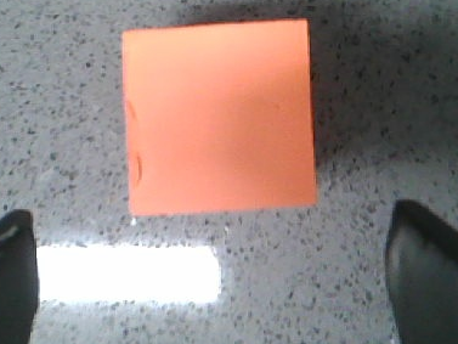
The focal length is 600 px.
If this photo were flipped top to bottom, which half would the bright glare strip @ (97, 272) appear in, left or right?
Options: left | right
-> left
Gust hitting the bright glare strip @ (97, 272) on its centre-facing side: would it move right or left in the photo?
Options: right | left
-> left
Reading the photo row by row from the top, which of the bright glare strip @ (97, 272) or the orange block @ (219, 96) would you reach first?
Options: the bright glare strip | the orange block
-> the orange block
